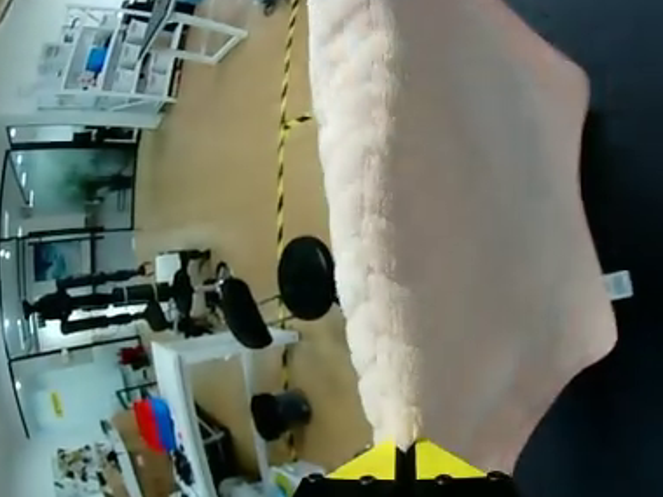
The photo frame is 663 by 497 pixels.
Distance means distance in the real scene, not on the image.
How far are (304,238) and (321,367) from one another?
723mm

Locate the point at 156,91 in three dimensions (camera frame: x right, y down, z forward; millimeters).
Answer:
(-1792, -1585, 3162)

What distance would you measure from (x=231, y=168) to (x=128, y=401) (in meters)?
2.339

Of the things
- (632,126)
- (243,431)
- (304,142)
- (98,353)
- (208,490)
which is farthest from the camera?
(98,353)

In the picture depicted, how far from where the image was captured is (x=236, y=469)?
235.0cm

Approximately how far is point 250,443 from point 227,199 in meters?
1.621

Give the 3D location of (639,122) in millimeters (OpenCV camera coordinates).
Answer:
(330, -159, 291)

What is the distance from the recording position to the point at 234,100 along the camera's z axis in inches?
94.00

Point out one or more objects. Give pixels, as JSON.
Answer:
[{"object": "towel", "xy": [440, 180]}]

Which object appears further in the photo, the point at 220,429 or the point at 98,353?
the point at 98,353

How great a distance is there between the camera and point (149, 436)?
4.624 feet

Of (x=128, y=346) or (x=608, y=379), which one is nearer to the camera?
(x=608, y=379)

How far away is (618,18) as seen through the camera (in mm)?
292

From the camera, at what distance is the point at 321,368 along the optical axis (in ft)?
5.541

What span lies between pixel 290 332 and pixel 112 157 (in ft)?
11.574

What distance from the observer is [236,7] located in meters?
2.522

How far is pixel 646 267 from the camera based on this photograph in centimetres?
29.0

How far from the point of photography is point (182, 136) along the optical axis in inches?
119.71
